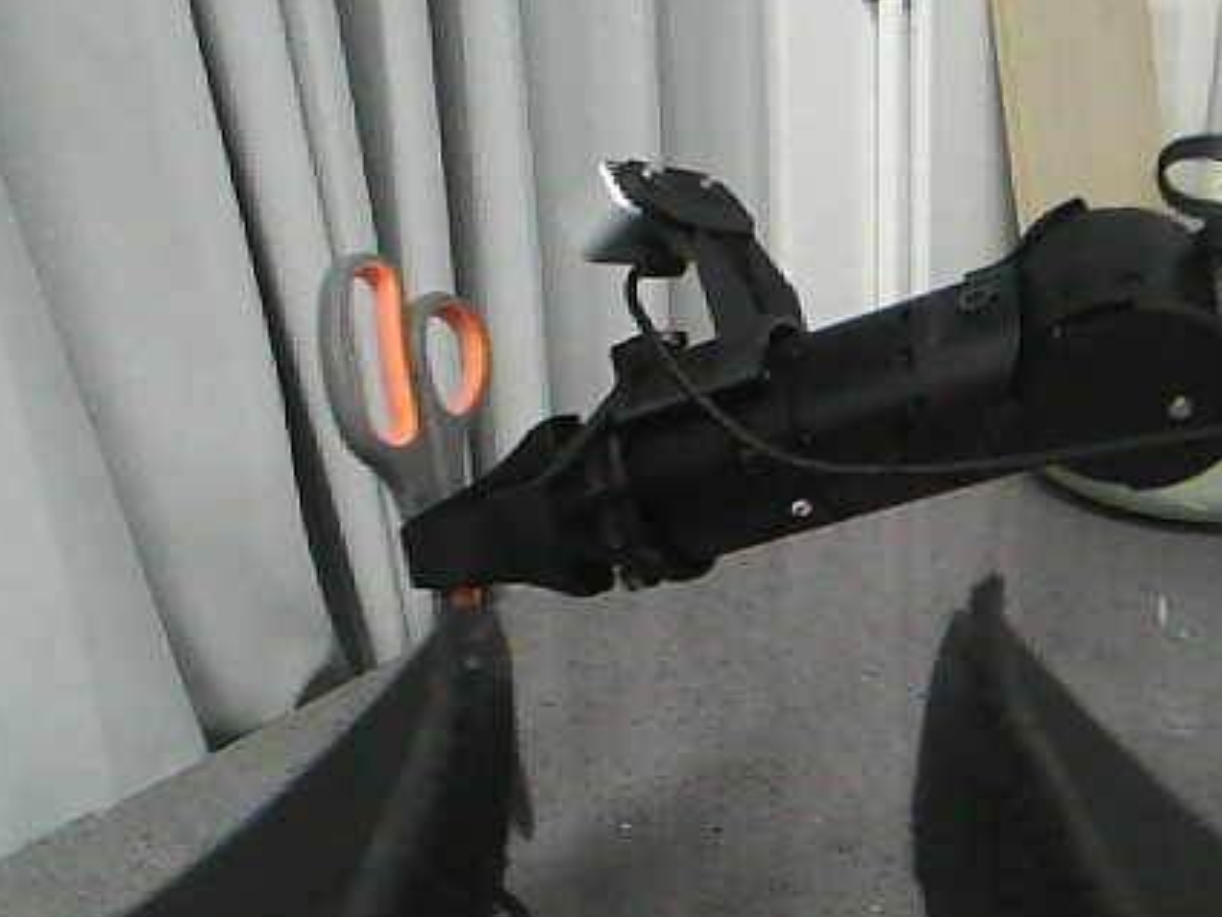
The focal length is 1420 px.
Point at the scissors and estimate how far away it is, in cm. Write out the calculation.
Pixel: (407, 433)
Edge pixels: (404, 307), (404, 517)
Size in the image = 517 - 307 = 210 px
Physical size: about 7.2 cm
Depth = focal length * physical size / size in the image = 1420 * 7.2 / 210 = 48.7 cm
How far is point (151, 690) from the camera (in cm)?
71.8
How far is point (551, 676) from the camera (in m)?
0.807
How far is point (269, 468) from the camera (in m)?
0.780
